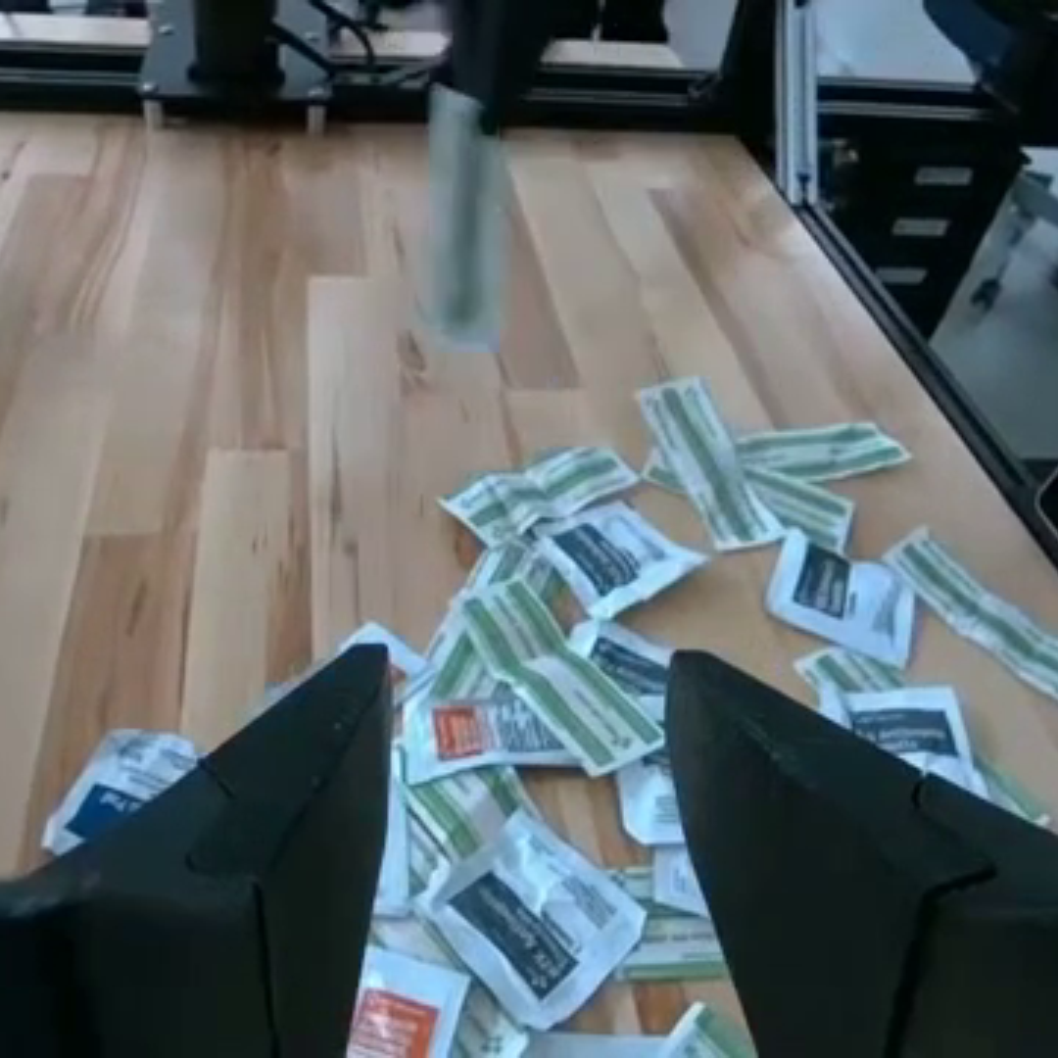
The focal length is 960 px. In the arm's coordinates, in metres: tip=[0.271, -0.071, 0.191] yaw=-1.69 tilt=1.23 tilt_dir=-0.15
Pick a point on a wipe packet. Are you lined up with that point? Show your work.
Wipe packet: at (527, 909)
Going straight down, the gripper lands: below the picture
Offset right in the picture ≈ 0.026 m
Offset up in the picture ≈ 0.072 m
Picture right, in the arm's axes = (cos(yaw), sin(yaw)) = (cos(-1.69), sin(-1.69)) = (-0.119, -0.993)
Picture up, in the arm's axes = (-sin(yaw), cos(yaw)) = (0.993, -0.119)
Move = offset right * picture right + offset up * picture up = 0.026 * (-0.119, -0.993) + 0.072 * (0.993, -0.119) = (0.068, -0.034) m
Goal = tip + move = (0.271, -0.071) + (0.068, -0.034) = (0.339, -0.105) m
Length of the move = sqrt(0.068^2 + (-0.034)^2) = 0.076 m
Lined up (within 0.02 m)? 0.076 >= 0.02, so no
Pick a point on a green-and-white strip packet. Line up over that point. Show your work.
Green-and-white strip packet: at (1056, 665)
Going straight down, the gripper lands: below the picture
Offset right in the picture ≈ 0.235 m
Offset up in the picture ≈ 0.176 m
Picture right, in the arm's axes = (cos(yaw), sin(yaw)) = (cos(-1.69), sin(-1.69)) = (-0.119, -0.993)
Picture up, in the arm's axes = (-sin(yaw), cos(yaw)) = (0.993, -0.119)
Move = offset right * picture right + offset up * picture up = 0.235 * (-0.119, -0.993) + 0.176 * (0.993, -0.119) = (0.147, -0.254) m
Goal = tip + move = (0.271, -0.071) + (0.147, -0.254) = (0.418, -0.325) m
Length of the move = sqrt(0.147^2 + (-0.254)^2) = 0.293 m
Lined up before the move (within 0.02 m)? 0.293 >= 0.02, so no
